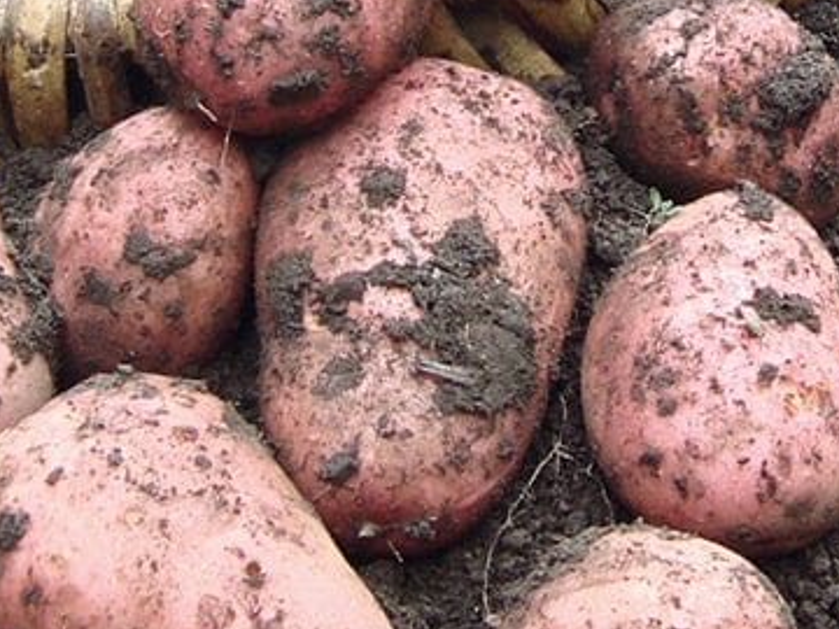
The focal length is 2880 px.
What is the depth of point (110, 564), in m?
0.646
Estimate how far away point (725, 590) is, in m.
0.645
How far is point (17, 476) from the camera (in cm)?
66.5
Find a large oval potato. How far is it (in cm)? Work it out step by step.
Location: (418, 299)
Opposite edges: (367, 550), (464, 66)
Apparent size = sqrt((464 - 367)^2 + (550 - 66)^2) = 494 px
Physical size: about 12.0 cm
Depth = focal length * physical size / apparent size = 2880 * 12.0 / 494 = 70.0 cm
